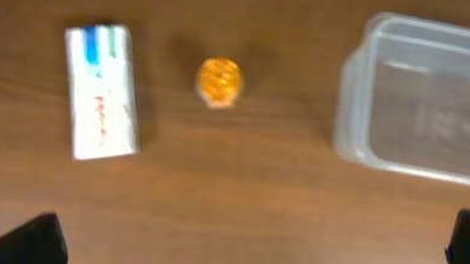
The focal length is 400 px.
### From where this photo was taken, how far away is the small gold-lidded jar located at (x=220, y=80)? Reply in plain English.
Somewhere near 0.360 m.

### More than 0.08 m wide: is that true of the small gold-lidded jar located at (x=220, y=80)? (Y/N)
N

